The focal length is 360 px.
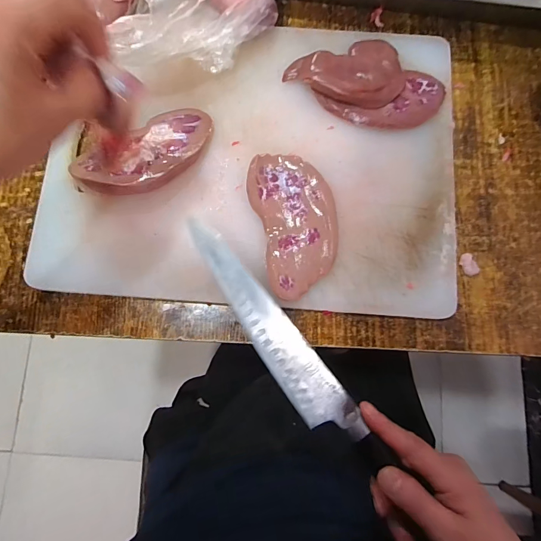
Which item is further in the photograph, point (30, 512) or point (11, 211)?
point (30, 512)

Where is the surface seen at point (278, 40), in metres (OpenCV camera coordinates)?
(0.009, -0.237, 0.375)

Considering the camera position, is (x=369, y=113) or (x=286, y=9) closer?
(x=369, y=113)

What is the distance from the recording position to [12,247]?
0.348 meters

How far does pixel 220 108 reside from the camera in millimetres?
363

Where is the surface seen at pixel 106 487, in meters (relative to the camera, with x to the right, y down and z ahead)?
(-0.463, 0.612, 1.028)

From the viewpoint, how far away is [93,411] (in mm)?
1075

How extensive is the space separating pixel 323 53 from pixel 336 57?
0.014 metres

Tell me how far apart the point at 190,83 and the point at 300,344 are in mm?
278

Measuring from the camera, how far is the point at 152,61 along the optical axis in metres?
0.325

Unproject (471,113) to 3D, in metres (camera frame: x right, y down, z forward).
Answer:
(0.206, -0.162, 0.372)

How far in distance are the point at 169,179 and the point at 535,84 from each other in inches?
15.22

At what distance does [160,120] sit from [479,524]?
41.6cm

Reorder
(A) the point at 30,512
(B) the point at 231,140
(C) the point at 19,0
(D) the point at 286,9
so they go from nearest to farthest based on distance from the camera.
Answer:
(C) the point at 19,0 → (B) the point at 231,140 → (D) the point at 286,9 → (A) the point at 30,512

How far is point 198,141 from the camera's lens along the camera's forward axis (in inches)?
13.61

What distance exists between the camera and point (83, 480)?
1.025 meters

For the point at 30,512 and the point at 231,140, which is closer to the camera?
the point at 231,140

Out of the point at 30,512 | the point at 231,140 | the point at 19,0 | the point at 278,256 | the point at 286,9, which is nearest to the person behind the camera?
the point at 19,0

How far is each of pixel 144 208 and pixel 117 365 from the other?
2.975 ft

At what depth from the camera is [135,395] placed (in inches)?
43.14

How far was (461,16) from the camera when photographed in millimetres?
390

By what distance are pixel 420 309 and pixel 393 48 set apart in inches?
10.52

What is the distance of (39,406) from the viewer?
105.3 centimetres
